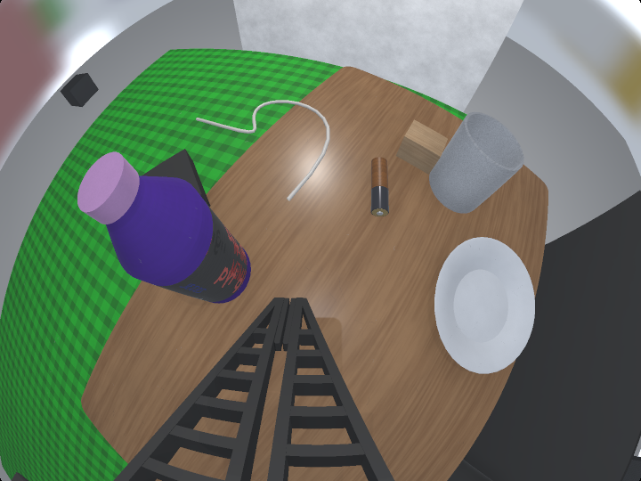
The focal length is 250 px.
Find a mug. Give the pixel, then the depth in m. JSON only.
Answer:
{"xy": [471, 167], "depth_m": 0.195}

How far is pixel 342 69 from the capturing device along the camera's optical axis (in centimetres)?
34.4

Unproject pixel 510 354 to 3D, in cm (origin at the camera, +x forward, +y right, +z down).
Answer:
(18.6, 19.8, 11.9)

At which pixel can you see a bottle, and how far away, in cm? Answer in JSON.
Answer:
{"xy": [164, 232], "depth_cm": 10.3}

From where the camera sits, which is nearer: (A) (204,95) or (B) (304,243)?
(B) (304,243)

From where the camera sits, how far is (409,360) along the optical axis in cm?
20.4

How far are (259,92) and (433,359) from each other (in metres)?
0.41

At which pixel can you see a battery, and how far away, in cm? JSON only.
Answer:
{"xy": [379, 187], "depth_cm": 24.3}

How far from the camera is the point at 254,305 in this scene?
21.9 cm

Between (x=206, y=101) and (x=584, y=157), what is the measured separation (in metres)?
2.90

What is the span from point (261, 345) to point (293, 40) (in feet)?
2.58

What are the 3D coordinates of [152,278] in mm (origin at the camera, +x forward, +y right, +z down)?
(110, -89, 20)

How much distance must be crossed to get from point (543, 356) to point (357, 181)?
56.7cm

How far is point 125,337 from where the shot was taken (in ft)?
0.65

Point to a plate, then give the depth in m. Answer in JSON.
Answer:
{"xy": [484, 305], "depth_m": 0.218}

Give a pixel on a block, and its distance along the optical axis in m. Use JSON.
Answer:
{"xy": [422, 147], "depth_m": 0.245}

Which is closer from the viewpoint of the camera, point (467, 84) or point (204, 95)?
point (204, 95)

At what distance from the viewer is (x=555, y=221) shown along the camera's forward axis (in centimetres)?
101.7

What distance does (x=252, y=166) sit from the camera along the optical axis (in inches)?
10.63

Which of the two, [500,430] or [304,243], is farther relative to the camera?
[500,430]

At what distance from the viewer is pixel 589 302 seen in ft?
0.91

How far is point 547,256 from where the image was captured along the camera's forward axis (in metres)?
0.47
